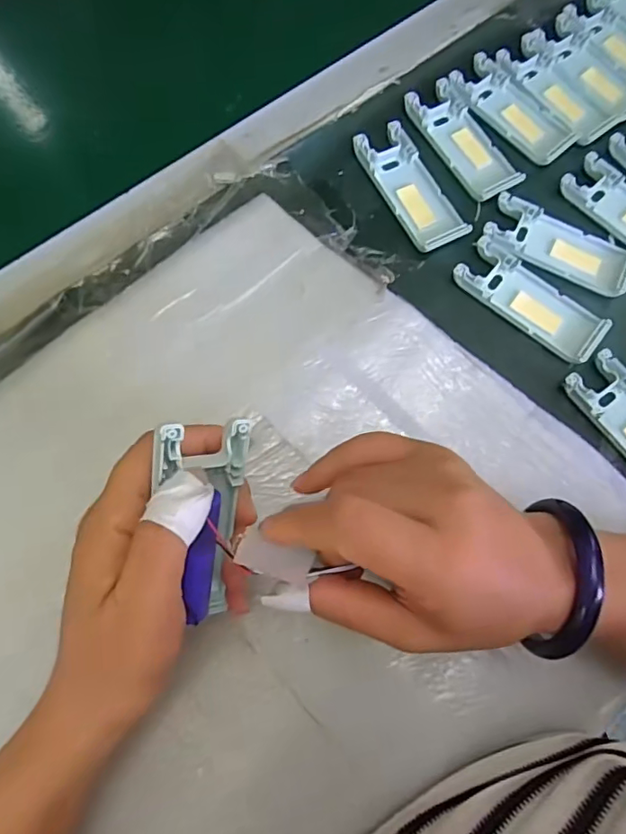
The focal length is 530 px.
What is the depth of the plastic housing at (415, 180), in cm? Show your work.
Edge pixels: (363, 134), (441, 247)
Real size ≈ 10.0 cm
Apparent size = √((441 - 363)² + (247 - 134)²) = 137 px
Depth = focal length · real size / apparent size = 530 · 10.0 / 137 = 38.7 cm
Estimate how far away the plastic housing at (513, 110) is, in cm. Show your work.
Edge pixels: (452, 72), (551, 163)
Real size ≈ 10.3 cm
Apparent size = √((551 - 452)² + (163 - 72)²) = 134 px
Depth = focal length · real size / apparent size = 530 · 10.3 / 134 = 40.7 cm
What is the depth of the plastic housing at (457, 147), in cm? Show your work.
Edge pixels: (411, 92), (501, 192)
Real size ≈ 10.1 cm
Apparent size = √((501 - 411)² + (192 - 92)²) = 135 px
Depth = focal length · real size / apparent size = 530 · 10.1 / 135 = 39.7 cm
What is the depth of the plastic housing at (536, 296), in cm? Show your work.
Edge pixels: (458, 264), (591, 355)
Real size ≈ 11.1 cm
Apparent size = √((591 - 458)² + (355 - 264)²) = 161 px
Depth = focal length · real size / apparent size = 530 · 11.1 / 161 = 36.5 cm
